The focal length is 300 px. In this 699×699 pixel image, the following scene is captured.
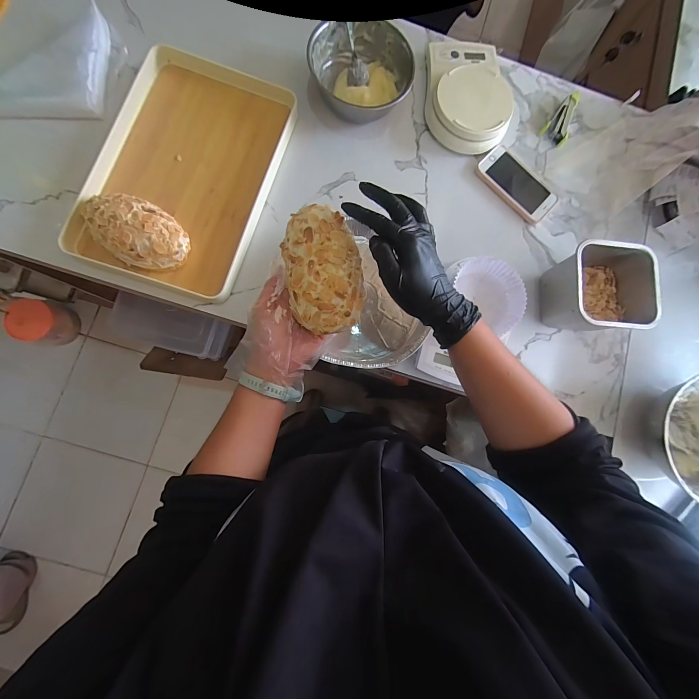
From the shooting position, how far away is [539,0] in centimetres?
151.6

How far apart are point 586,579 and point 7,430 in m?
2.018

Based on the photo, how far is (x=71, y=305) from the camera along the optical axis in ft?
3.779

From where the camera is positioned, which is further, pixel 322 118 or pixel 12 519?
pixel 12 519

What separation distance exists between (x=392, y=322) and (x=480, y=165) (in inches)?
12.01

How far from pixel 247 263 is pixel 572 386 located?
0.542 m

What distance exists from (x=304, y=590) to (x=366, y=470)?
2.94 inches

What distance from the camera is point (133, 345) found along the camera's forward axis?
1.211 metres

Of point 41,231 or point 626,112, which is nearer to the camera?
point 41,231

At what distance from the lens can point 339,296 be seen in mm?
318

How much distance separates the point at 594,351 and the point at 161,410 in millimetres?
1387

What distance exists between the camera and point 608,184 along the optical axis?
51.6 centimetres

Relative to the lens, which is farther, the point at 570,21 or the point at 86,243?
the point at 570,21

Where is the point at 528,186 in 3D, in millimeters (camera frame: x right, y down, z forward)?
(299, -271, 498)

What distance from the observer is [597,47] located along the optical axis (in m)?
0.832

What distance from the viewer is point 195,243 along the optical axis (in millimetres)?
436

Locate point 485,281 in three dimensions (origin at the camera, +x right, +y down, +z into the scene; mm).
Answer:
(196, -98, 430)

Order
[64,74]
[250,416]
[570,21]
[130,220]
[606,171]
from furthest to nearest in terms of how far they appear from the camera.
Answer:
[570,21]
[606,171]
[64,74]
[130,220]
[250,416]

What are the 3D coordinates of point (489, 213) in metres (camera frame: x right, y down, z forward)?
(0.230, -0.222, 0.490)

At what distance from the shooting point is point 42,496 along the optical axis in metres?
1.130

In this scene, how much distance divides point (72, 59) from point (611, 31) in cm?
124.1

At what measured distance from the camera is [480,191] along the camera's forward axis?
49.0 cm

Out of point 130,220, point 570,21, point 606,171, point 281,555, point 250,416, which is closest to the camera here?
point 281,555
